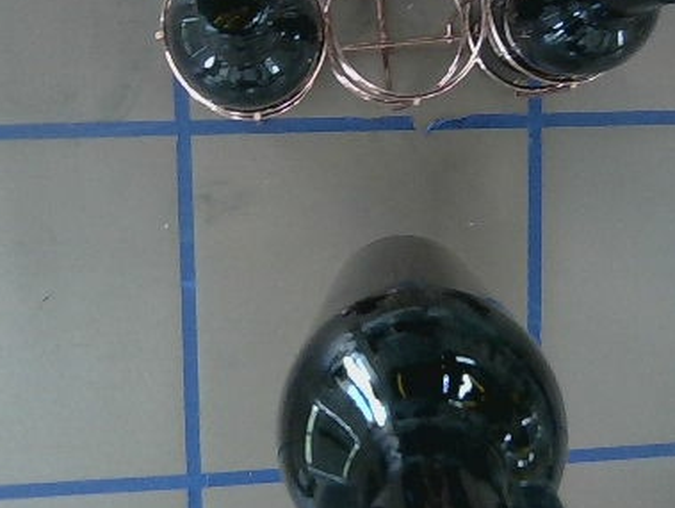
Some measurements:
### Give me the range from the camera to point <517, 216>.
~564 mm

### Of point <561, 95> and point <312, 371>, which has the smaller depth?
point <312, 371>

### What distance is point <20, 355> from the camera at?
~560 mm

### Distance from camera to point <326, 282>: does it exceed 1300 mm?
no

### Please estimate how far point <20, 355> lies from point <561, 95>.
~404 mm

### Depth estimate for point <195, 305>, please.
~561 mm

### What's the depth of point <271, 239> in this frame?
~558 mm

